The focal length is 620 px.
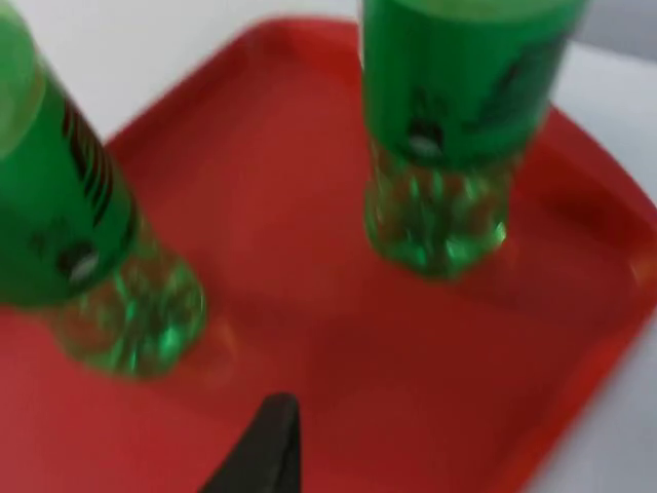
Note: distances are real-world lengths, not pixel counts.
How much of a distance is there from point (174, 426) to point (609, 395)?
18.3 centimetres

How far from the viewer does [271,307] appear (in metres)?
0.287

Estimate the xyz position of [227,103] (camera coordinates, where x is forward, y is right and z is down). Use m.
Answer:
(0.336, -0.053, -0.086)

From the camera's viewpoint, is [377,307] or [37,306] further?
[377,307]

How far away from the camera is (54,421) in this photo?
27.1 centimetres

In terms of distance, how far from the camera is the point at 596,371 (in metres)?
0.257

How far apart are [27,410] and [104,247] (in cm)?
13.2

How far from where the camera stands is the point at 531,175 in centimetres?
29.1

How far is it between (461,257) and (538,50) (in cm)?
12.1

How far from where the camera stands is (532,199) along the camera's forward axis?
29.5 cm

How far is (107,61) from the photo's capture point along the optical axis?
1.199 feet

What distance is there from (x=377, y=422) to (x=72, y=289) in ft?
0.445

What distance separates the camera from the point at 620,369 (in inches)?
10.50

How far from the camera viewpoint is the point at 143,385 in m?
0.275

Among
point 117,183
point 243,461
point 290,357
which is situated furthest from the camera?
point 290,357

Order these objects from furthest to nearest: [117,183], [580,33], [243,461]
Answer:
[580,33] → [117,183] → [243,461]

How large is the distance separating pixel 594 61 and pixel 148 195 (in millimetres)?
248

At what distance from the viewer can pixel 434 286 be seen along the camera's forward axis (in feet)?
0.936

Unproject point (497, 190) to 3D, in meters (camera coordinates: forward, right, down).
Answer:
(0.228, 0.062, -0.027)

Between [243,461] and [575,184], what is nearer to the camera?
[243,461]

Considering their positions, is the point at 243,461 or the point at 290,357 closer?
the point at 243,461

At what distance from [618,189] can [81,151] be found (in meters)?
0.220

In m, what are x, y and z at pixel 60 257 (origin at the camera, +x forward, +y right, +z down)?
(0.170, -0.072, -0.002)
